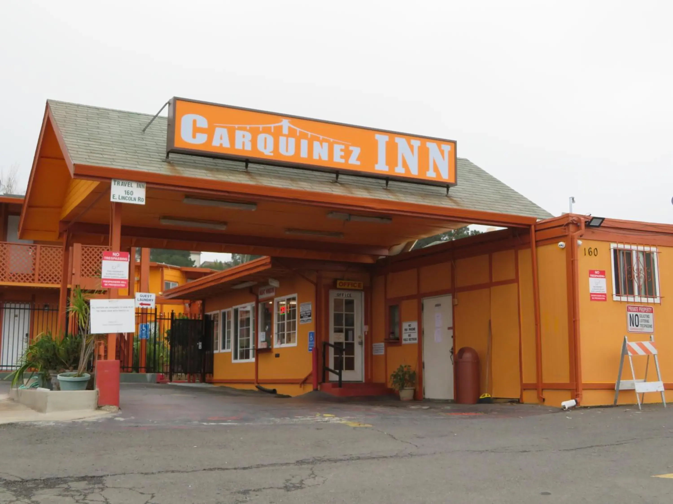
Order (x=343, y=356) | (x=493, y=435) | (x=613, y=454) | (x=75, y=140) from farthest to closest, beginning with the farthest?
(x=343, y=356)
(x=75, y=140)
(x=493, y=435)
(x=613, y=454)

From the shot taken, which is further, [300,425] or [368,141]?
[368,141]

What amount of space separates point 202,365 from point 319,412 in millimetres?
14429

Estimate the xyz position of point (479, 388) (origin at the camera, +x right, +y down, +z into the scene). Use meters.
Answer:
(2.71, 2.59, 13.94)

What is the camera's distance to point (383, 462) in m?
7.23

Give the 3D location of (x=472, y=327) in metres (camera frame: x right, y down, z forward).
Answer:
(2.68, 1.49, 14.45)

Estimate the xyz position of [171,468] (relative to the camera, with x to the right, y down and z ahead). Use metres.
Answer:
(-1.52, 2.00, 6.78)

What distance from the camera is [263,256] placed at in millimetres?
18391

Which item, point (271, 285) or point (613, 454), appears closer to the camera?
point (613, 454)

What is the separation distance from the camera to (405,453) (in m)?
7.76

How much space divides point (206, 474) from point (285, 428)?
2697 millimetres

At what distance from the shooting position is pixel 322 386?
55.7 feet

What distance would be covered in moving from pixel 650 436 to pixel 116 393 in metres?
7.03

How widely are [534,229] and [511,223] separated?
467 mm

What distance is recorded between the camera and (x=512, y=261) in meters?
13.7

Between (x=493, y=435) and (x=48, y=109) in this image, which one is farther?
(x=48, y=109)

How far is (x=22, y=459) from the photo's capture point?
6.91 meters

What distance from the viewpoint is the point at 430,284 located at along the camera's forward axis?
1576cm

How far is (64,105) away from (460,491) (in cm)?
979

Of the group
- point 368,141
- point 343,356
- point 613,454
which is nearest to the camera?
point 613,454

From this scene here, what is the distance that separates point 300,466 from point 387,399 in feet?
30.4

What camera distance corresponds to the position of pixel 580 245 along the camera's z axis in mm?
12594

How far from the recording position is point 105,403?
10195mm
